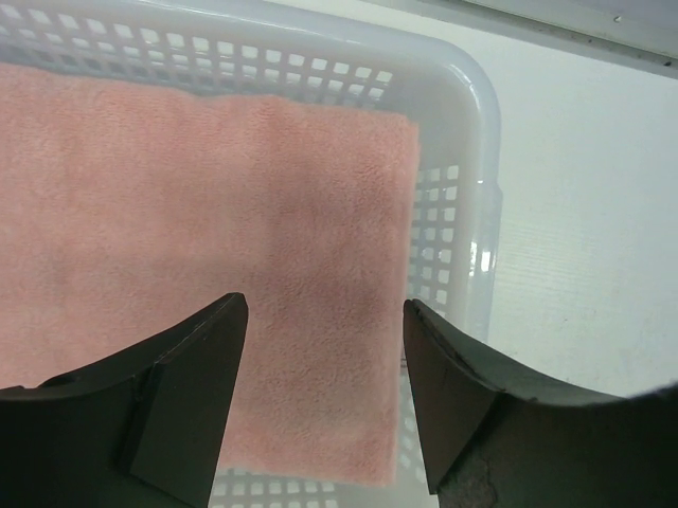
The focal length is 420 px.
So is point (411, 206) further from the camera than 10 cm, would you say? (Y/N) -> Y.
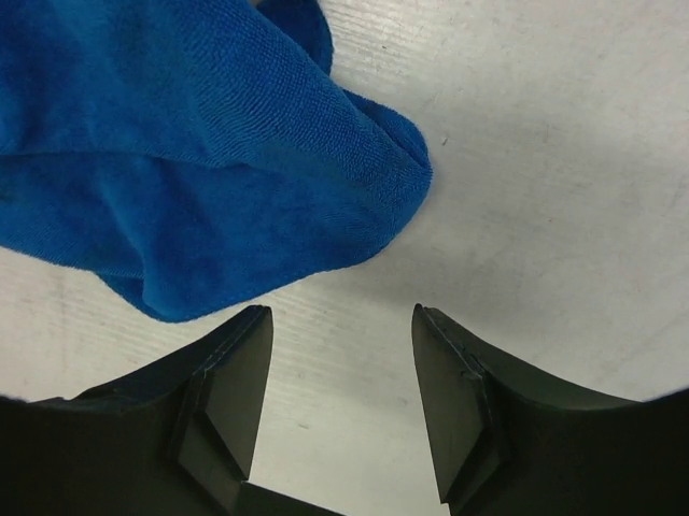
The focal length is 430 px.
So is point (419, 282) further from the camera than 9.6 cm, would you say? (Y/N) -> Y.
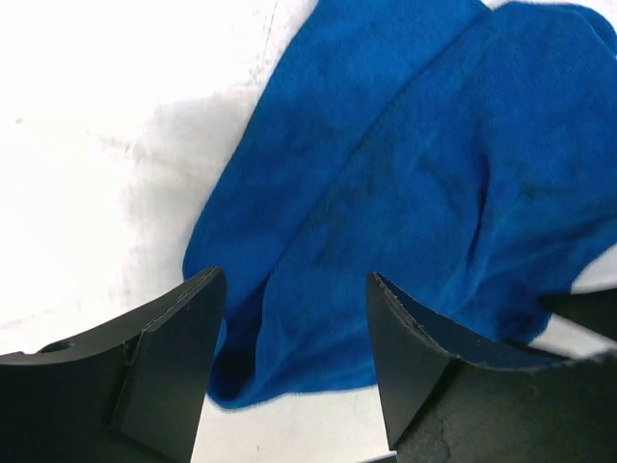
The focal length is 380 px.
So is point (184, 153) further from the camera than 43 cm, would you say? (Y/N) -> N.
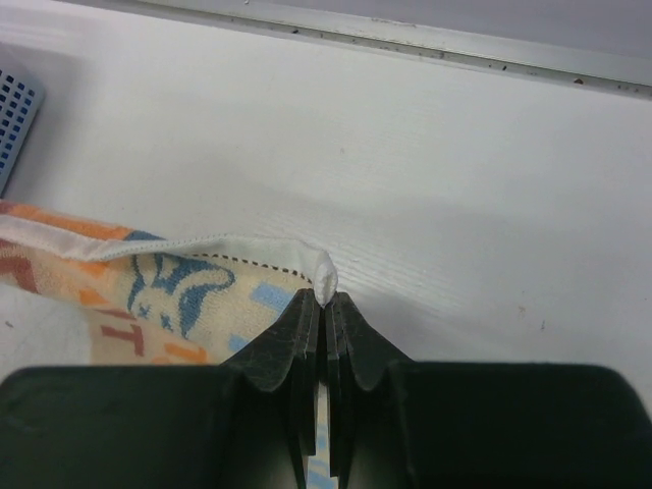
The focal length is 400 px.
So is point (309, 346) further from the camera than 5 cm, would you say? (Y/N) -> Y.
